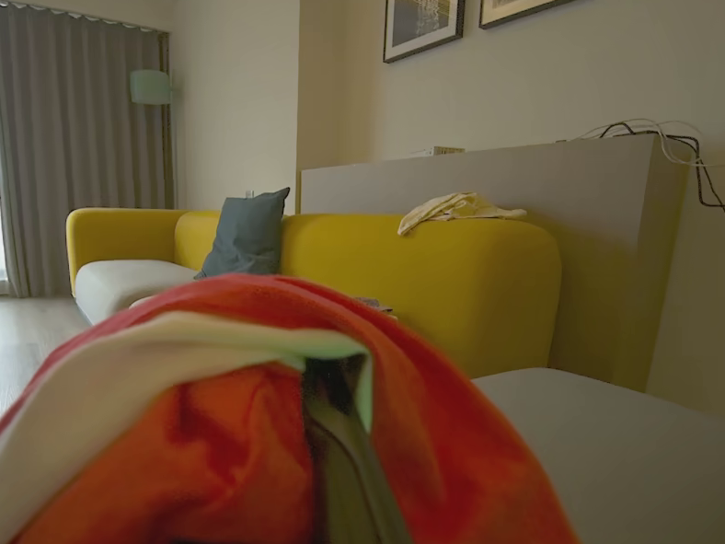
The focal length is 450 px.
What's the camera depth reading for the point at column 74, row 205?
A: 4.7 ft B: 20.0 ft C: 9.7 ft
C
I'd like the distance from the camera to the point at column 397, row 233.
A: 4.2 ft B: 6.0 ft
A
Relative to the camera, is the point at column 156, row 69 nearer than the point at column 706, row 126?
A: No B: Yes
A
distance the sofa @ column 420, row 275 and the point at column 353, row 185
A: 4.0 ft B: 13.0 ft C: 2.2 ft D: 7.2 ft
C
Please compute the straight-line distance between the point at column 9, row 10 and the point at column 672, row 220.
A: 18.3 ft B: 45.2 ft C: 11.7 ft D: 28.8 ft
C
